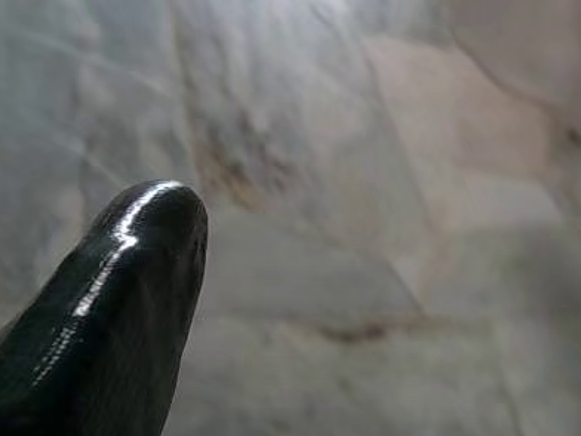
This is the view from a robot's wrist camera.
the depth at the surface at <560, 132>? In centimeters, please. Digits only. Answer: 82.3
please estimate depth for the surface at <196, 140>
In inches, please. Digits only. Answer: 36.5
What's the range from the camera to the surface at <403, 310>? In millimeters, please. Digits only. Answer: 763
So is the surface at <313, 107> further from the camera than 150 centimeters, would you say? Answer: No
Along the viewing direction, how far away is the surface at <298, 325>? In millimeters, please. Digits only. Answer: 780
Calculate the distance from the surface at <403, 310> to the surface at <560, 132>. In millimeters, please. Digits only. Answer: 352
